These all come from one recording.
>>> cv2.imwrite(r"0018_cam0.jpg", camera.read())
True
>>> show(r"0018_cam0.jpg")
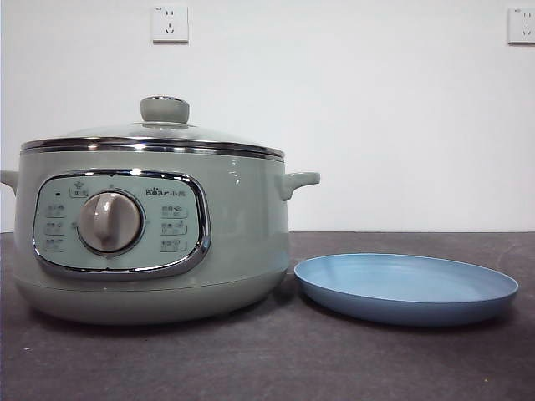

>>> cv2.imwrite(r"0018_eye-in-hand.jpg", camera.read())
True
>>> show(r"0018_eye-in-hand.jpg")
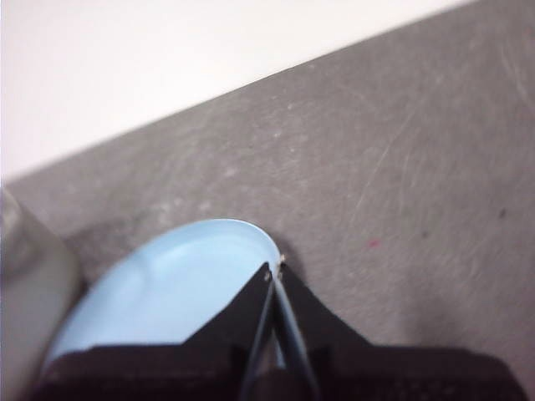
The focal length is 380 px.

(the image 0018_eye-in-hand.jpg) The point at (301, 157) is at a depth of 436 mm.
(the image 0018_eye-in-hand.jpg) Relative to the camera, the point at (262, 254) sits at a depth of 312 mm.
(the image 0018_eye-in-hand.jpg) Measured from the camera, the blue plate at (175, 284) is 342 mm away.
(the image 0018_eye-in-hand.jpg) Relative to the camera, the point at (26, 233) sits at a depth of 296 mm.
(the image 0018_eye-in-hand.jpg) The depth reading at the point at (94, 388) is 53 mm.
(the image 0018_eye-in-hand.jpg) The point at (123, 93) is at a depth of 791 mm.
